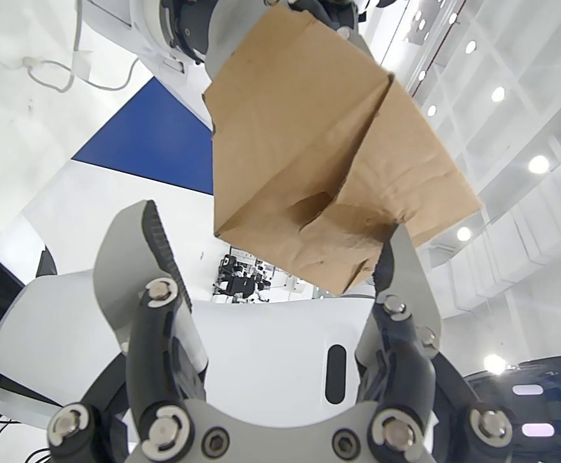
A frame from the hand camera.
From the camera's point of view, which is nearer: the carton seen at (321, 151) or point (186, 212)? Reply in plain English. -> Of point (186, 212) and the carton seen at (321, 151), the one nearer the lens is the carton seen at (321, 151).
Does point (340, 160) sit beyond the 6 cm mark from the camera? Yes or no? -> yes
Which of these two is further from the camera: point (135, 161), point (149, 419)? Reply in plain English. -> Of point (135, 161) and point (149, 419), the one sitting further away is point (135, 161).
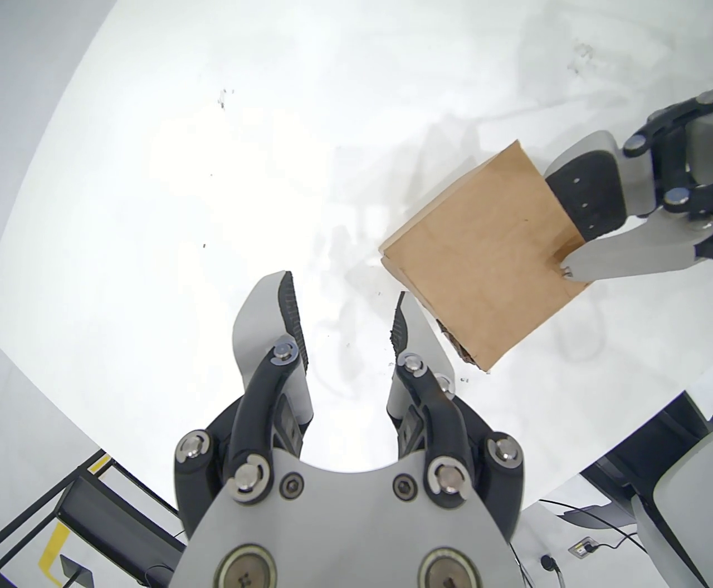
From the camera's point of view, which is nearer: point (324, 382) or the carton seen at (484, 268)? Reply in plain English. -> Of the carton seen at (484, 268) and point (324, 382), the one nearer the lens is the carton seen at (484, 268).
Does point (211, 181) sit beyond the 10 cm mark from the camera? Yes or no? -> yes
Which of these two is further from the camera: point (610, 476), point (599, 454)? Reply in plain English. -> Of point (610, 476) and point (599, 454), the one sitting further away is point (610, 476).
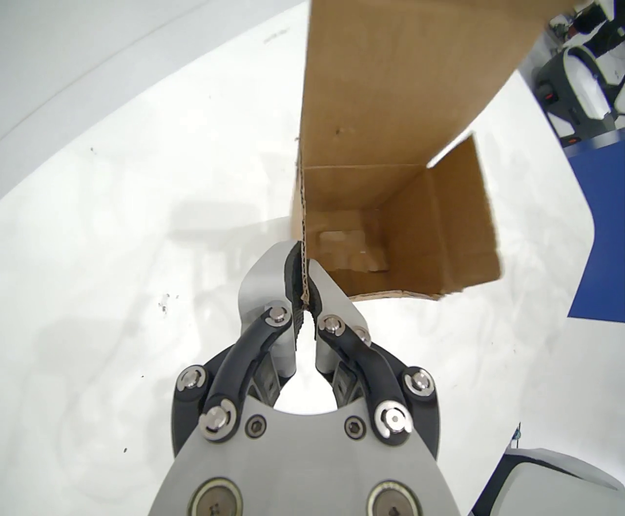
From the camera's point of view, which is nearer: point (57, 372) or point (243, 116)? Reply in plain English. -> Of point (243, 116) and point (57, 372), the one nearer the lens is point (57, 372).
Does point (174, 218) sit beyond the 10 cm mark from the camera? Yes or no? -> yes
Which of these two is further from the camera: point (190, 326), point (540, 237)? Reply in plain English. -> Of point (190, 326) and point (540, 237), the one sitting further away is point (540, 237).
